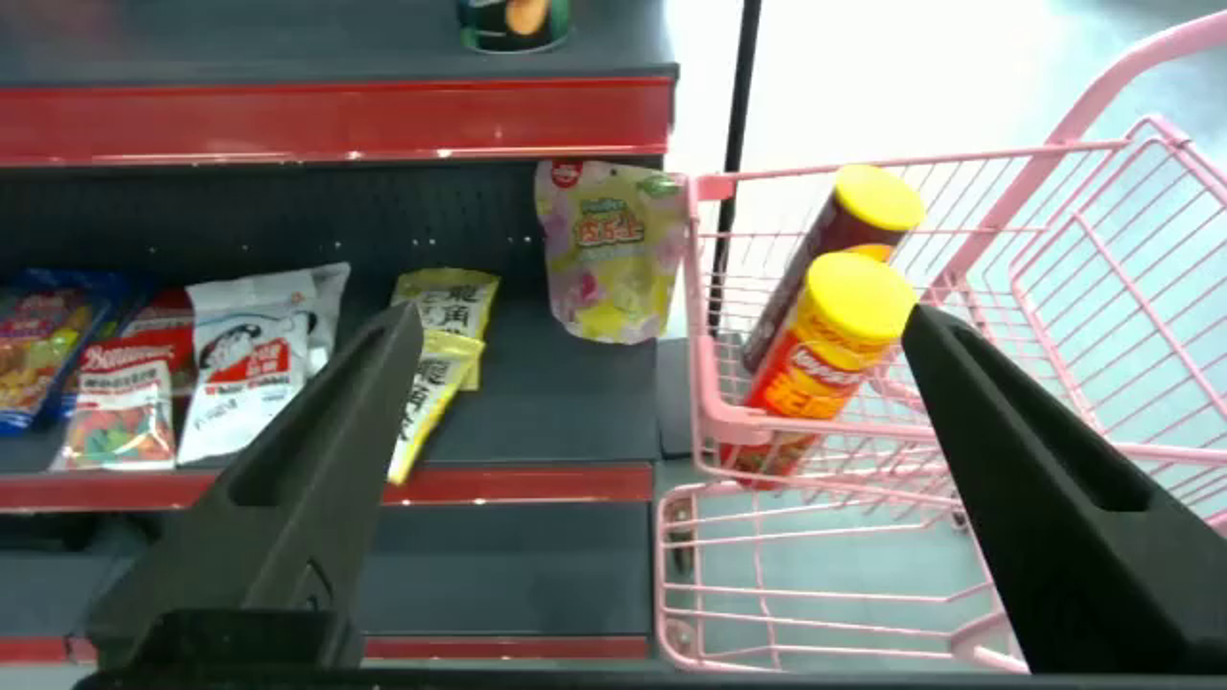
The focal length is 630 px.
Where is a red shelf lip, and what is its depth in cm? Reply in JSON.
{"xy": [602, 115], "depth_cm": 34.5}
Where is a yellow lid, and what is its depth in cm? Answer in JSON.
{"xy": [875, 194], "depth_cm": 45.8}
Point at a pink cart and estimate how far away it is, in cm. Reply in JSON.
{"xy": [825, 574], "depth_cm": 106.1}
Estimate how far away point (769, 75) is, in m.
2.283
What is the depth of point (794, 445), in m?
0.462
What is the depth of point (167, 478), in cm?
65.4
